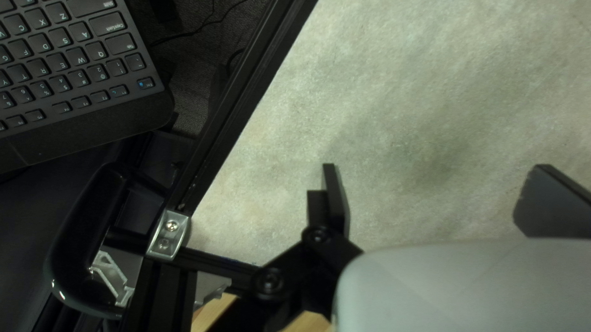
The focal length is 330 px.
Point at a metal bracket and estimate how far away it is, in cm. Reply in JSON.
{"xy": [167, 238], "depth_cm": 23.9}
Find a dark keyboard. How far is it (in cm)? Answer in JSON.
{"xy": [77, 65], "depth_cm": 31.6}
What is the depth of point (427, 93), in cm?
22.3
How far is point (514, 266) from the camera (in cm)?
7.5
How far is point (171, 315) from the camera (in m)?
0.208
